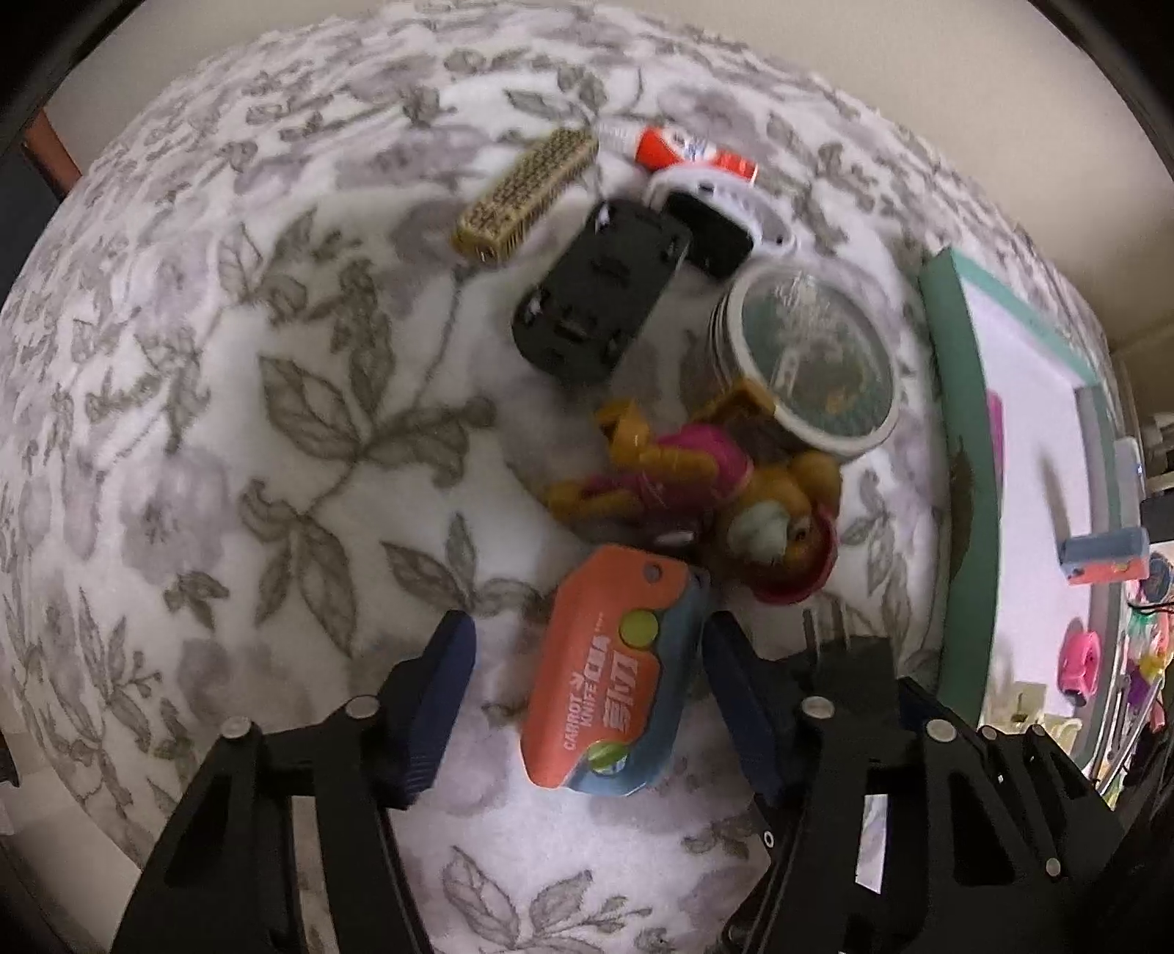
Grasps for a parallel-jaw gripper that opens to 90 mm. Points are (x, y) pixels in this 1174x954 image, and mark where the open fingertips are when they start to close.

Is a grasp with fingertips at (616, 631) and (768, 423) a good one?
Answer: No

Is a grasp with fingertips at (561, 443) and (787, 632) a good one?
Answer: Yes

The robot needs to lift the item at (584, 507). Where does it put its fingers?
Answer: [[608, 399], [795, 620]]

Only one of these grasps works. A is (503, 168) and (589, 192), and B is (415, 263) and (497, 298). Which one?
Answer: A

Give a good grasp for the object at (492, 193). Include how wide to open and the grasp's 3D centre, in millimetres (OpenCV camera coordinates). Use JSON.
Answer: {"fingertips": [[486, 178], [580, 210]], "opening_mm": 44, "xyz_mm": [-21, -124, 148]}

